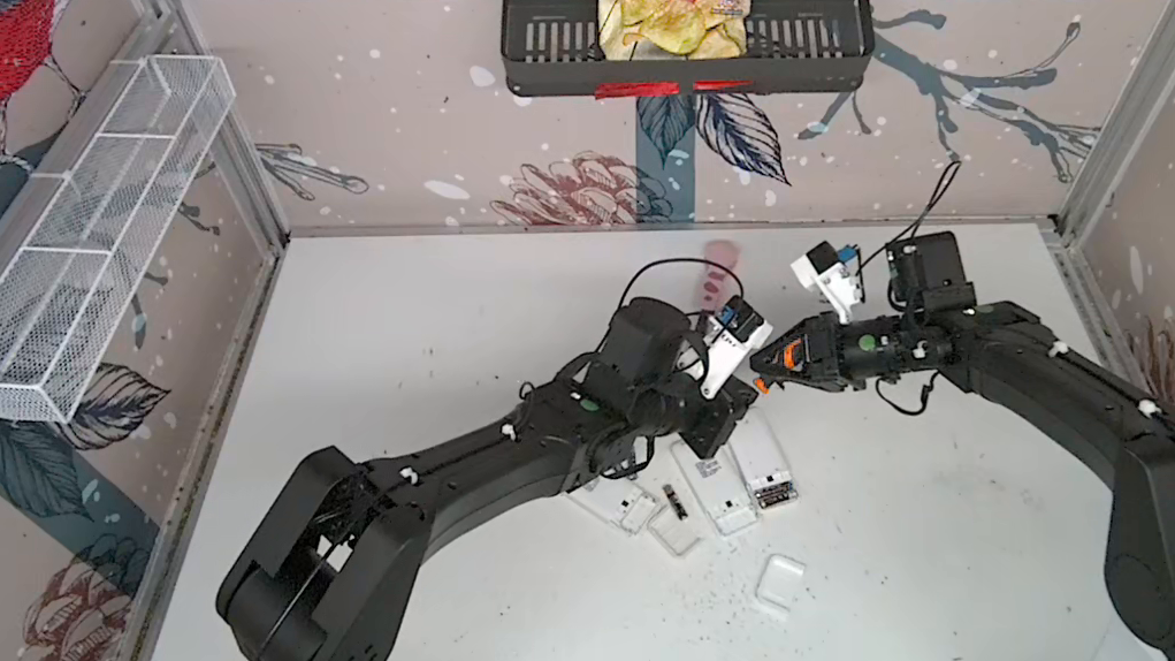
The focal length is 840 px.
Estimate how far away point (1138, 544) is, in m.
0.505
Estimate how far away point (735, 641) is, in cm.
85.8
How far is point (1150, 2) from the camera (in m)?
1.002
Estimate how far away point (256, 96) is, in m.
1.081
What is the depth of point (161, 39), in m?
0.956
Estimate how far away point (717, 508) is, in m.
0.934
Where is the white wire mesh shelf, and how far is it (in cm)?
(31, 337), 72.0 cm
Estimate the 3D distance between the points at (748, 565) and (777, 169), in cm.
57.7
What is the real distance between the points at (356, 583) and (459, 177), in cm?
82.6
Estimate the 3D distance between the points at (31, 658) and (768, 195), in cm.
101.8
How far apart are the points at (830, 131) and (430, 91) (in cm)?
54.7
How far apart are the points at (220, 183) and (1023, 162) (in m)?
1.135
